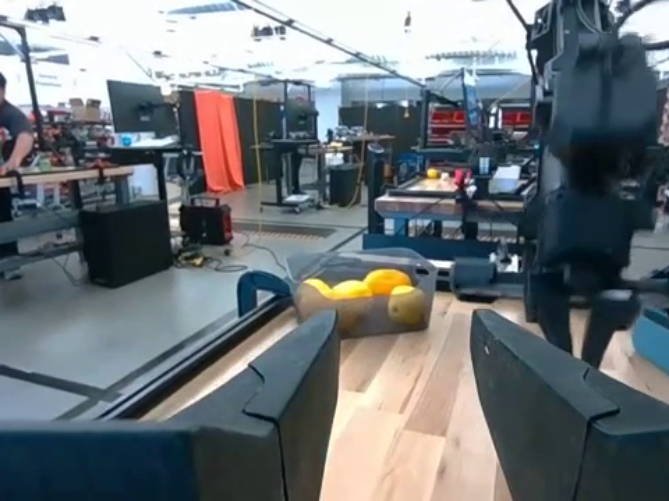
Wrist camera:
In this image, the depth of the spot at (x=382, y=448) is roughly 378 millimetres.
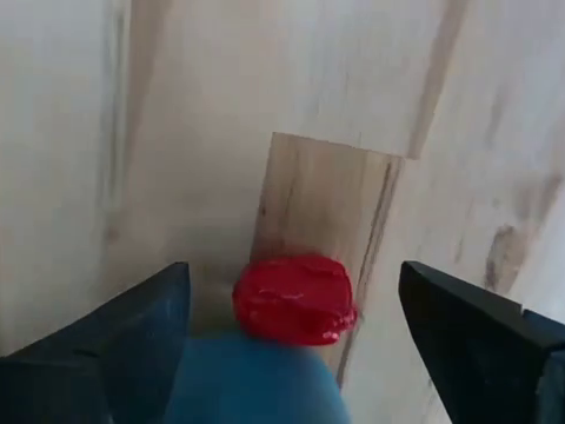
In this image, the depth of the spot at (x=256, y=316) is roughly 113 millimetres.
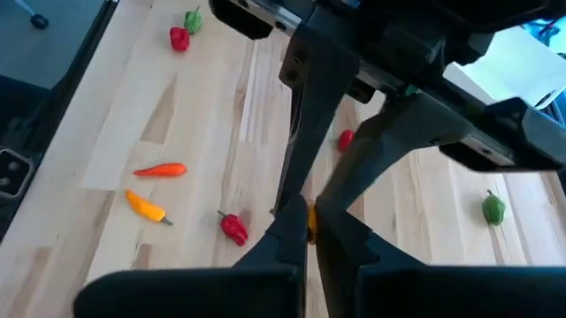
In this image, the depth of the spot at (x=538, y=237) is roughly 394 millimetres.
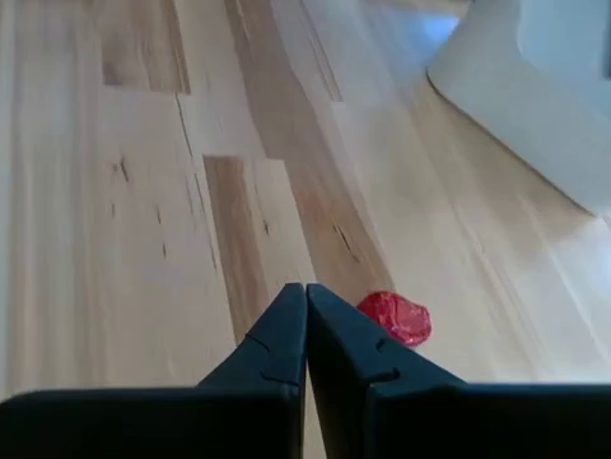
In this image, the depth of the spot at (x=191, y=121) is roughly 204 millimetres.
